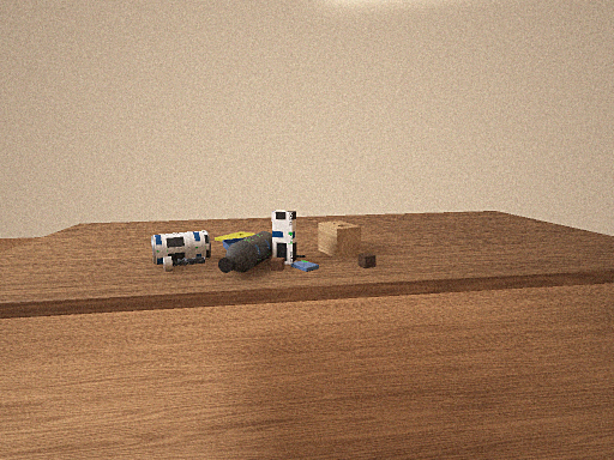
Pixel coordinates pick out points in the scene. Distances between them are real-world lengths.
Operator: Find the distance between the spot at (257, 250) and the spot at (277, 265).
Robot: approx. 51 mm
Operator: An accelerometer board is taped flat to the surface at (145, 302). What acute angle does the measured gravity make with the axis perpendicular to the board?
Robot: approx. 90 deg
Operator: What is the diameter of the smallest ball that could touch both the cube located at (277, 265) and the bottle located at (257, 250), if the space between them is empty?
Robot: approx. 23 mm
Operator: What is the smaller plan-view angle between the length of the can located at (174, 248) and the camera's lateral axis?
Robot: approx. 24 deg
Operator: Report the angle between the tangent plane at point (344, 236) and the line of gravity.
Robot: approx. 0 deg
